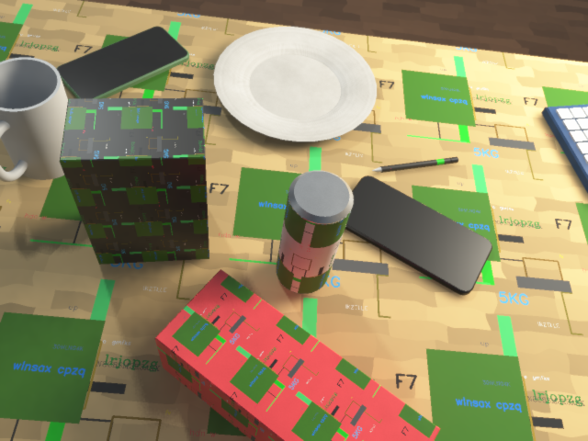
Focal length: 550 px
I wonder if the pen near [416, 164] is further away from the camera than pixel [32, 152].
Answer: Yep
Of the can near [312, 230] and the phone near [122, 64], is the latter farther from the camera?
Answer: Yep
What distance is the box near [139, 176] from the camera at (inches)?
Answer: 16.8 in
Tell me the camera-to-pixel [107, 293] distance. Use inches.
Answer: 20.3 in
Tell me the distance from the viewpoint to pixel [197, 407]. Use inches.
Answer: 18.5 in
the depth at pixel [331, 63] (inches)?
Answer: 28.3 in
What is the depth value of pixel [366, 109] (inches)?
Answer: 26.3 in
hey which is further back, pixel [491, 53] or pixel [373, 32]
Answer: Pixel [373, 32]
